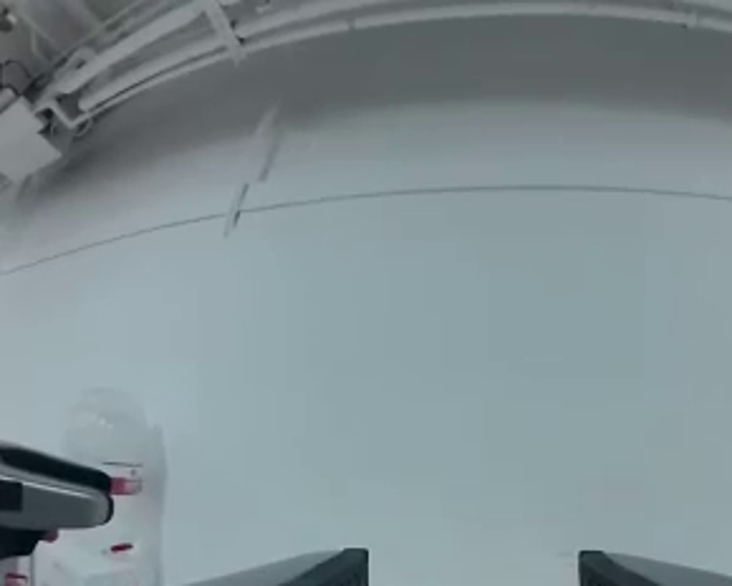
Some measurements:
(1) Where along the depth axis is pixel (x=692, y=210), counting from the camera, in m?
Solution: 0.90m
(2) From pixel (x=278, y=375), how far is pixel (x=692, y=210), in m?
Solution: 1.37m
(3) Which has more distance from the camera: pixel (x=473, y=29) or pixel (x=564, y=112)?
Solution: Pixel (x=473, y=29)
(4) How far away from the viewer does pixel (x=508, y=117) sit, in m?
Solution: 1.33m
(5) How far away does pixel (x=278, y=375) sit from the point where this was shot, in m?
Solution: 1.14m
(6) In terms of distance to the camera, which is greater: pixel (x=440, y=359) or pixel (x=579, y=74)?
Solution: Pixel (x=579, y=74)
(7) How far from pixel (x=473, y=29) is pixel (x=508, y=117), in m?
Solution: 0.78m
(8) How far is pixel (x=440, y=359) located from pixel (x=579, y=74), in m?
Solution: 1.33m
